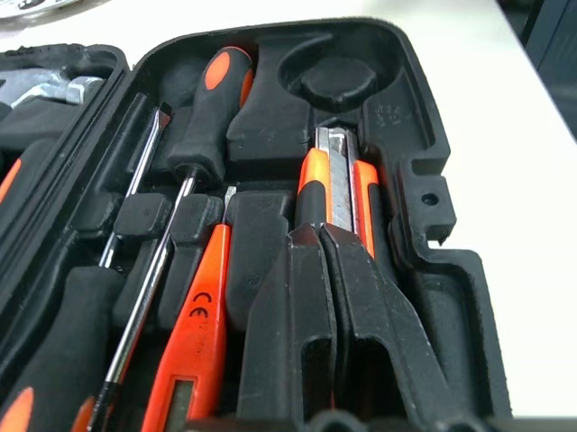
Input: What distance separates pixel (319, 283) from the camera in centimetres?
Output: 6.6 centimeters
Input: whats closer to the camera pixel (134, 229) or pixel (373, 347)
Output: pixel (373, 347)
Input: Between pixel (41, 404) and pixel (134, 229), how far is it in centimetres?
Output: 5.7 centimeters
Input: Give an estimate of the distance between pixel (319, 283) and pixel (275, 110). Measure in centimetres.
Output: 10.6 centimeters
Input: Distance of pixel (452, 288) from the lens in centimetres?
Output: 9.5 centimeters
